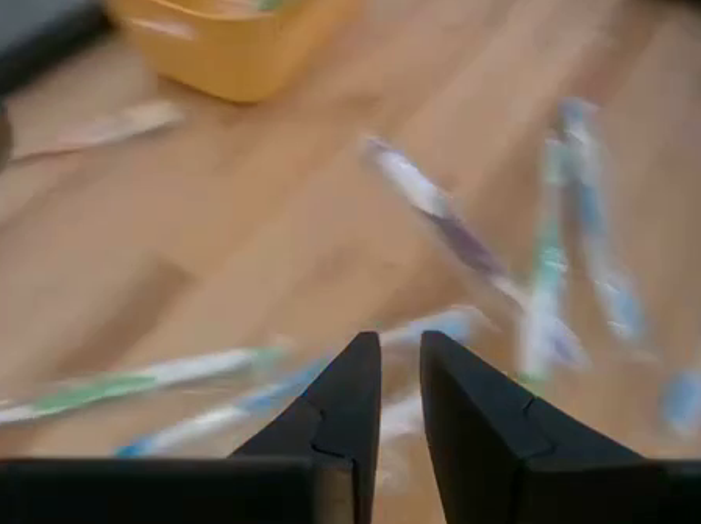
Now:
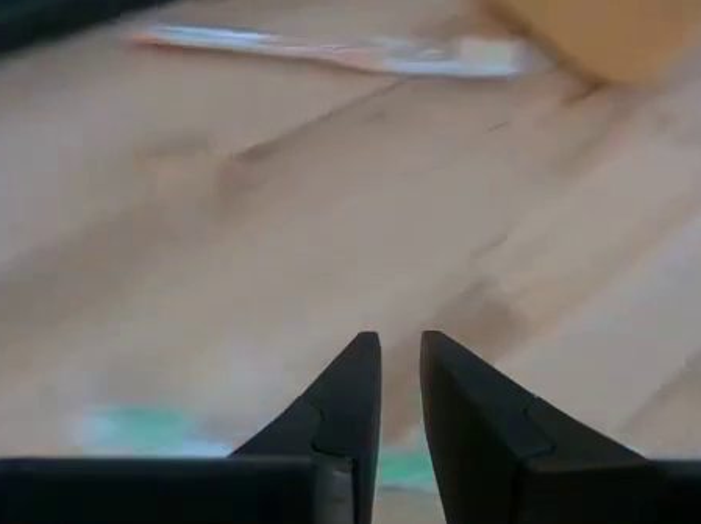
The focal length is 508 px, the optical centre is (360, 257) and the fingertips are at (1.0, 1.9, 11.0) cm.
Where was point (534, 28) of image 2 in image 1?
[188, 84]
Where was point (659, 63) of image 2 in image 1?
[272, 79]
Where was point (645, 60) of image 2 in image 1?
[263, 80]
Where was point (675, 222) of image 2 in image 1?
[302, 178]
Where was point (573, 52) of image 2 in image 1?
[217, 91]
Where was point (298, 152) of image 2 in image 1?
[27, 220]
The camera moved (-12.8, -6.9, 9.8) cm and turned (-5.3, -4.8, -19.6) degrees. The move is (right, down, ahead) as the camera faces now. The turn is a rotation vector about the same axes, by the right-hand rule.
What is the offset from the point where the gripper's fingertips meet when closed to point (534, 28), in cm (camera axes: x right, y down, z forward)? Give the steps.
Same point in image 1: (188, 84)
Lens distortion: small
Corrected for the turn = (188, 84) rotated by (5.3, 4.8, 19.6) degrees = (304, -8)
Shift in x = 304 − 534 = -230 px
Pixels from centre = 304 − 360 = -56 px
Depth = (focal length × move right − pixels from centre × move ahead) / shift = (508 × (-12.8) − (-56) × 9.8) / (-230) = (-6502.4 − (-548.8)) / (-230) = -5953.6 / (-230) = 25.9 cm
Right of the camera ≈ 9.0 cm
Down from the camera ≈ -11.8 cm
From the fingertips = (right, down, depth) − fingertips = (9.0, -11.8, 25.9) − (1.0, 1.9, 11.0) = (8.0, -13.7, 14.9) cm
If I closed now, would that point be between the fingertips? no
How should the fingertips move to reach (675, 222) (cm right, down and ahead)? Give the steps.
Same point in image 1: (302, 178)
Lens distortion: small
Corrected for the turn = (302, 178) rotated by (5.3, 4.8, 19.6) degrees = (382, 122)
Shift in x = 382 − 675 = -293 px
Pixels from centre = 382 − 360 = 22 px
Depth = (focal length × move right − pixels from centre × move ahead) / shift = (508 × (-12.8) − 22 × 9.8) / (-293) = (-6502.4 − 215.6) / (-293) = -6718 / (-293) = 22.9 cm
Right of the camera = (x − centre x) × depth / focal length = (675 − 360) × 22.9 / 508 = 14.2 cm
Down from the camera = (y − centre y) × depth / focal length = (222 − 257) × 22.9 / 508 = -1.6 cm
From the fingertips = (right, down, depth) − fingertips = (14.2, -1.6, 22.9) − (1.0, 1.9, 11.0) = (13.2, -3.5, 11.9) cm
If I closed now, would that point be between the fingertips? no
